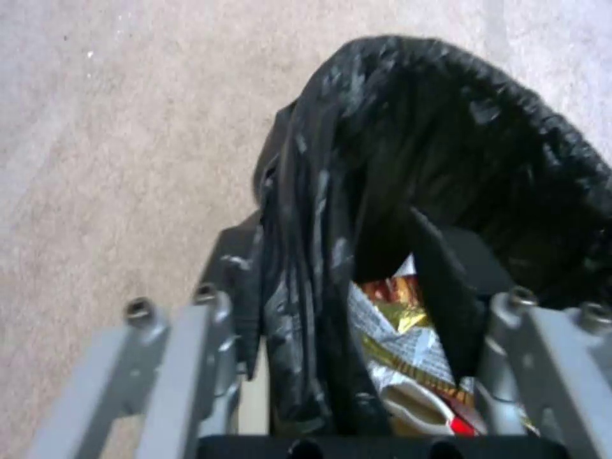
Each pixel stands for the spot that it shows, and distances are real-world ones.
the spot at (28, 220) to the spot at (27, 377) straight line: 16.2 cm
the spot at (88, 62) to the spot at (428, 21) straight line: 64.1 cm
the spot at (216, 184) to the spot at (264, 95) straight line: 15.1 cm
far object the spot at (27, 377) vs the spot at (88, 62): the spot at (88, 62)
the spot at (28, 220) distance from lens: 41.6 cm
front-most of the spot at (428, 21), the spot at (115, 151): the spot at (115, 151)
